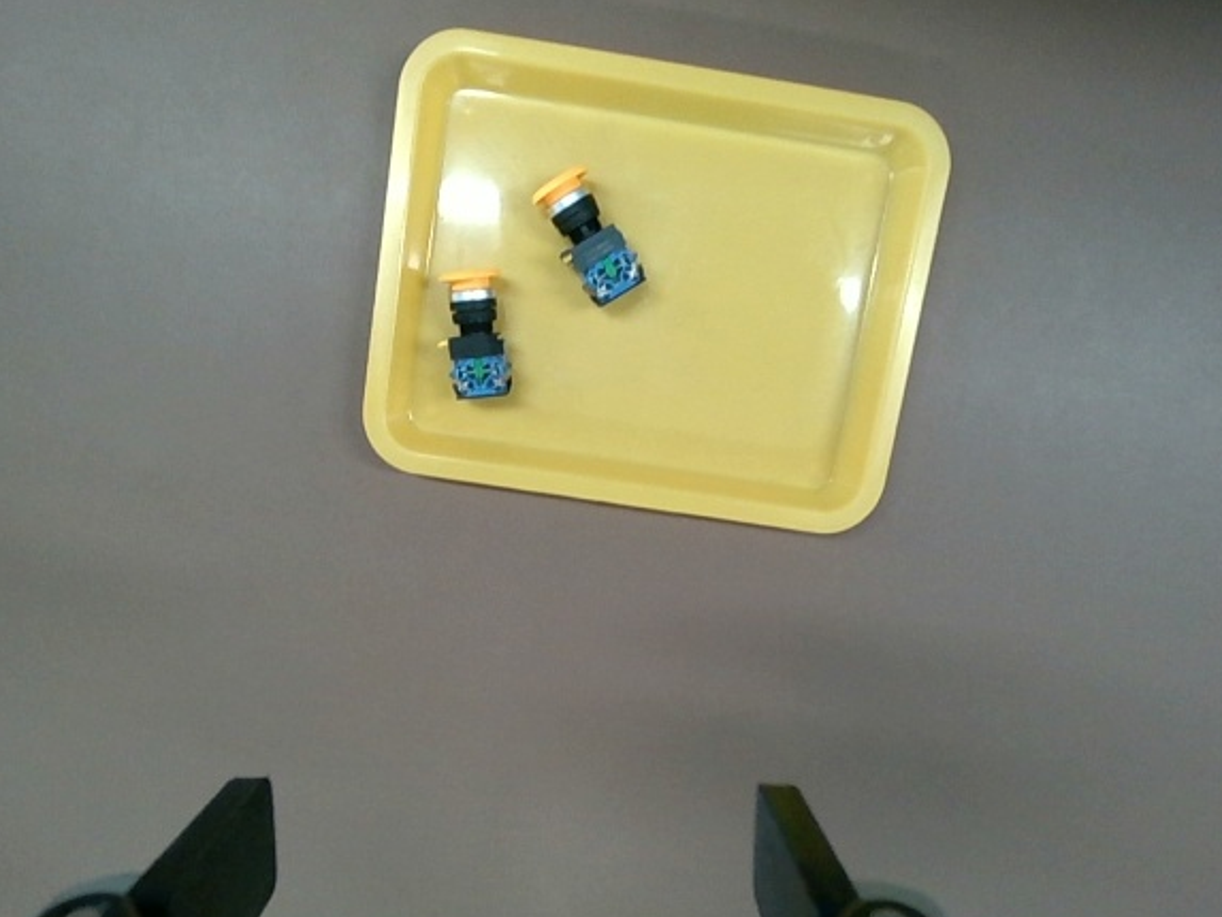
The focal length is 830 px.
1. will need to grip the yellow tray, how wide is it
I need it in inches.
Just about 13.2 inches.
